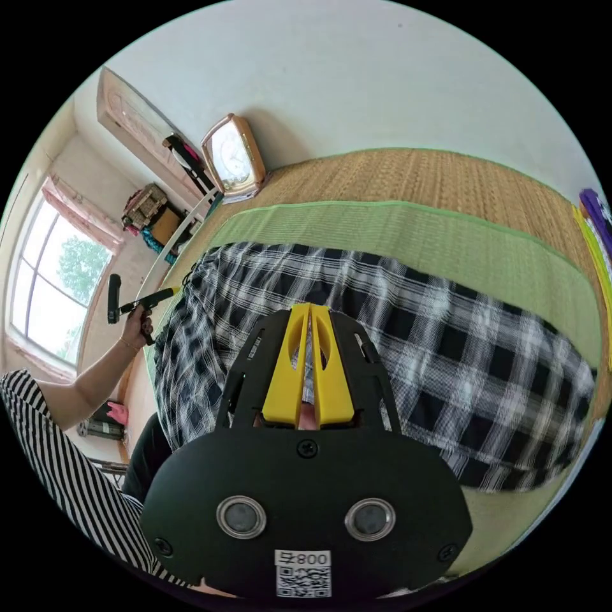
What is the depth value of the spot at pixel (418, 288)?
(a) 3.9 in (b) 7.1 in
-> (b)
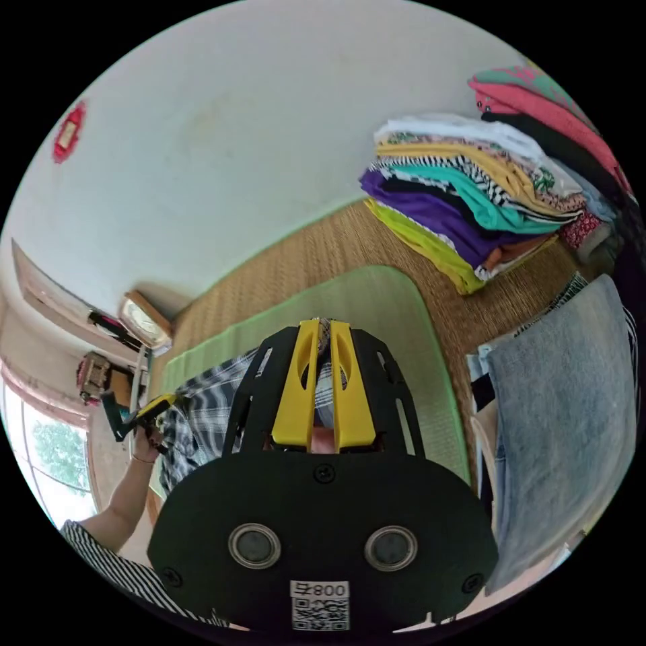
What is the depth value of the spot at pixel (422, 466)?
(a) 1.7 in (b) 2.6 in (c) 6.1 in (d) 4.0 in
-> (a)
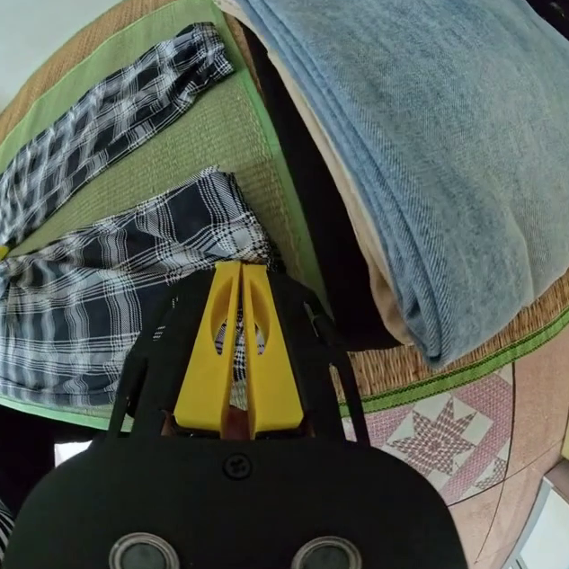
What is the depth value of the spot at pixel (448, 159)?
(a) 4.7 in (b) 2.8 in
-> (b)
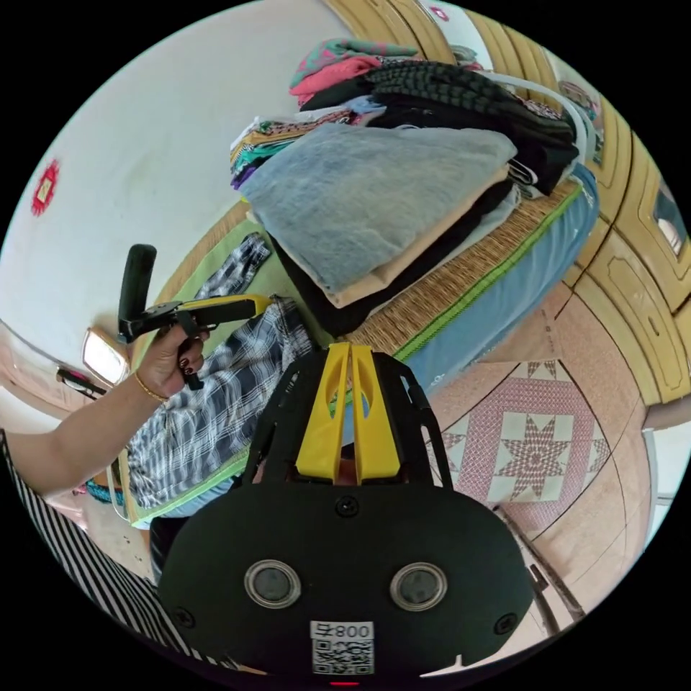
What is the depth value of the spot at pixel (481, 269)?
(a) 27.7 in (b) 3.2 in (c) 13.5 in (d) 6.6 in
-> (d)
